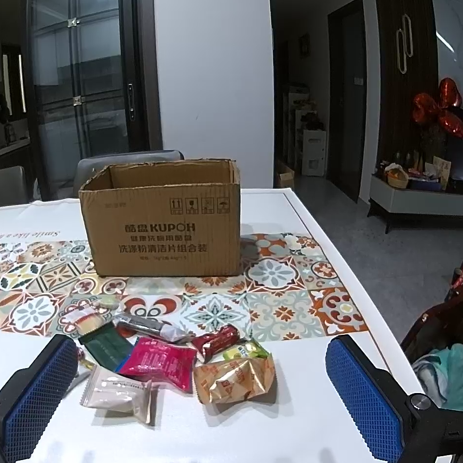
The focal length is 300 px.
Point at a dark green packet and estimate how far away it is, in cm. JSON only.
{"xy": [109, 348], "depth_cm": 32.4}
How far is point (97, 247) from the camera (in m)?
0.45
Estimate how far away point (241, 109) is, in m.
1.44
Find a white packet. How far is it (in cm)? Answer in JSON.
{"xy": [112, 392], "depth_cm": 25.3}
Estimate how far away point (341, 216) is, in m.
2.46
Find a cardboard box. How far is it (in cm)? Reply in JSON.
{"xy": [169, 217], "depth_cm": 41.7}
